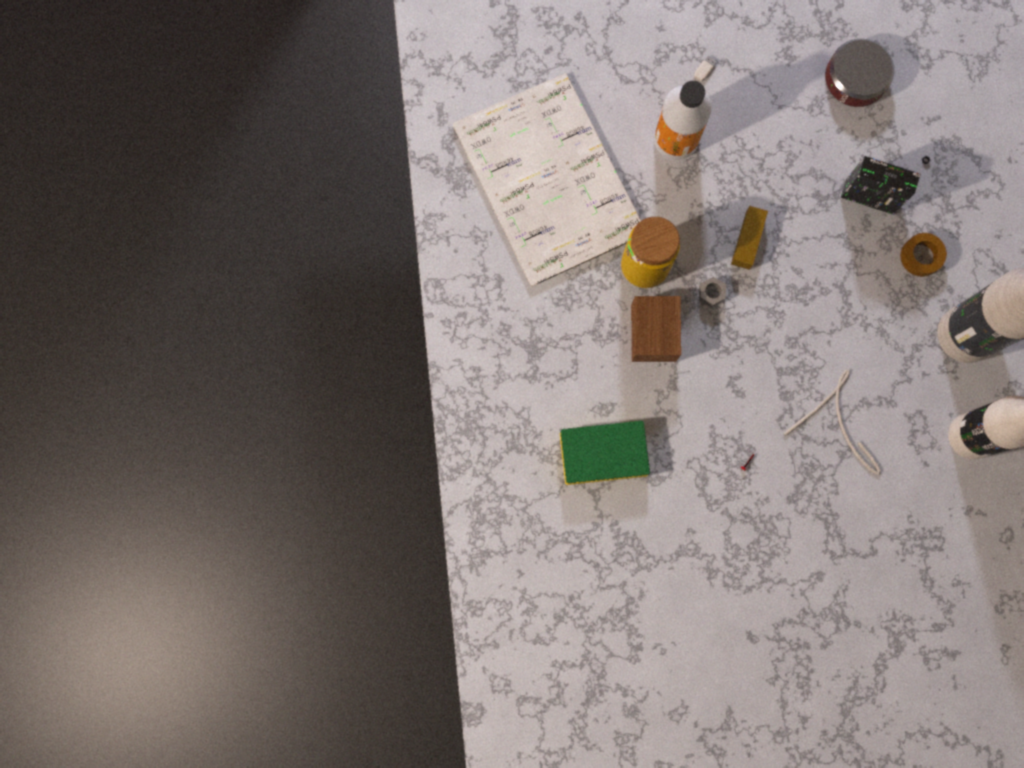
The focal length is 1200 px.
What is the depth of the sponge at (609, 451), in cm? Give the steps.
Physical size: about 10.6 cm
Endpoints: (562, 457), (646, 448)
Size in the image = sqrt((646 - 562)^2 + (457 - 448)^2) = 84 px
Distance from the camera = focal length * physical size / size in the image = 1200 * 10.6 / 84 = 151.4 cm
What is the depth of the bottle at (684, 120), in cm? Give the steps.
Physical size: about 5.7 cm
Endpoints: (661, 111), (704, 128)
Size in the image = sqrt((704 - 661)^2 + (128 - 111)^2) = 46 px
Distance from the camera = focal length * physical size / size in the image = 1200 * 5.7 / 46 = 148.7 cm
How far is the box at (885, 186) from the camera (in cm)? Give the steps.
Physical size: about 8.0 cm
Endpoints: (849, 175), (911, 195)
Size in the image = sqrt((911 - 849)^2 + (195 - 175)^2) = 65 px
Distance from the camera = focal length * physical size / size in the image = 1200 * 8.0 / 65 = 147.7 cm
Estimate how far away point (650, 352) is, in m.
1.497
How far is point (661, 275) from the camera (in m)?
1.503
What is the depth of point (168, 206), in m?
2.303
